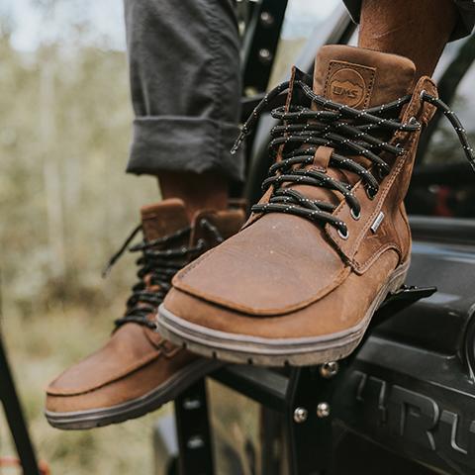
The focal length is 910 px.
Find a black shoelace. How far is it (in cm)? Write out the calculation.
Pixel: (158, 268)
Opposite edges: (114, 322), (202, 219)
Apparent size = √((202 − 114)² + (322 − 219)²) = 135 px
Physical size ≈ 12.2 cm
Depth = focal length × physical size / apparent size = 910 × 12.2 / 135 = 82.2 cm
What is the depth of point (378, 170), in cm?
66.6
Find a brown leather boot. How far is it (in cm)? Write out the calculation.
Pixel: (135, 334)
Opposite edges: (87, 427), (202, 212)
Apparent size = √((202 − 87)² + (427 − 212)²) = 244 px
Physical size ≈ 21.6 cm
Depth = focal length × physical size / apparent size = 910 × 21.6 / 244 = 80.6 cm
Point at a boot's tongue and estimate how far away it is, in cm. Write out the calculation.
Pixel: (356, 93)
Opposite edges: (315, 198), (372, 51)
Apparent size = √((372 − 315)² + (198 − 51)²) = 158 px
Physical size ≈ 11.4 cm
Depth = focal length × physical size / apparent size = 910 × 11.4 / 158 = 65.7 cm
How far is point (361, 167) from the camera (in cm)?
65.2
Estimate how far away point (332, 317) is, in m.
0.617
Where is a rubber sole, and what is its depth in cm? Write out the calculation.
Pixel: (276, 345)
Opposite edges: (165, 337), (403, 282)
Apparent size = √((403 − 165)² + (337 − 282)²) = 244 px
Physical size ≈ 16.3 cm
Depth = focal length × physical size / apparent size = 910 × 16.3 / 244 = 60.8 cm
